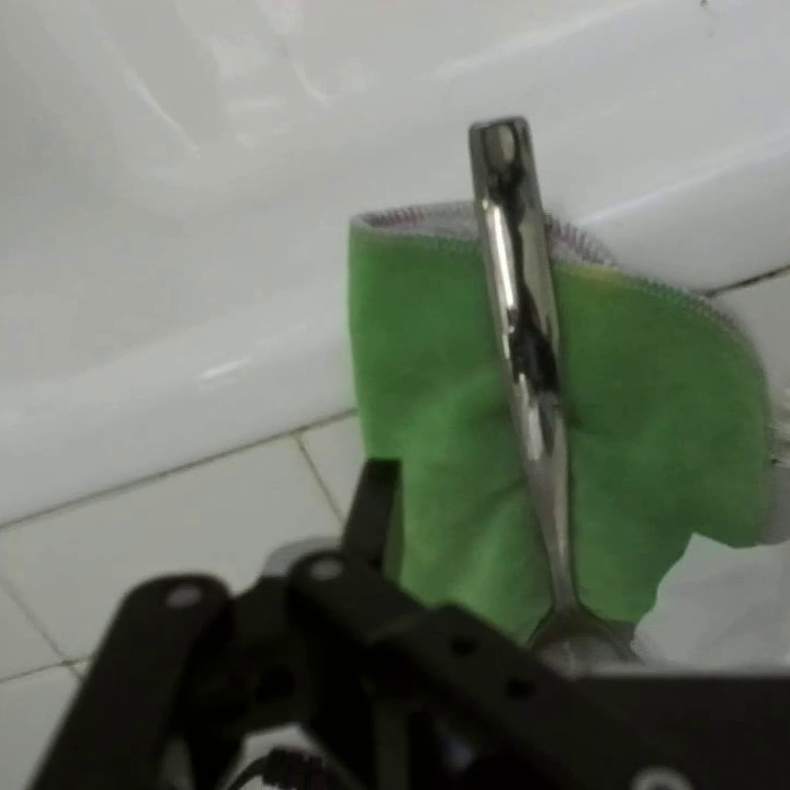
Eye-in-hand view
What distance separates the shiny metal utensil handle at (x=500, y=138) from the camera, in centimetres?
18.4 centimetres

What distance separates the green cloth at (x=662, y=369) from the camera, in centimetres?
20.7 centimetres

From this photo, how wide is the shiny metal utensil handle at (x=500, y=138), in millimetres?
14 millimetres

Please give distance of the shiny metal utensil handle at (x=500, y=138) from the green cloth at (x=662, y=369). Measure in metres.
0.071 metres

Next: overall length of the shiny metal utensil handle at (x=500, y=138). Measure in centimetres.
13.3 centimetres

